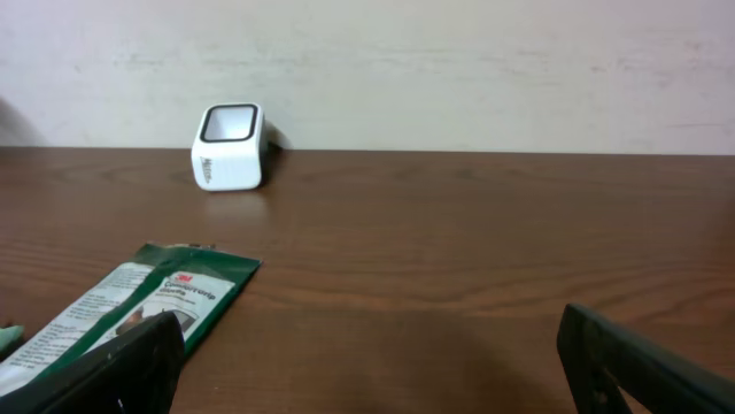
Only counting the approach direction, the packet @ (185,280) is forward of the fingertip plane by 0.201 meters.
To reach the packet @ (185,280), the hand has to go left.
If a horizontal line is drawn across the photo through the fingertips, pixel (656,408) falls below it.
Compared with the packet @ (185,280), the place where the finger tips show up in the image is lower.
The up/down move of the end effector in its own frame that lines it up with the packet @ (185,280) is 0.127 meters down.
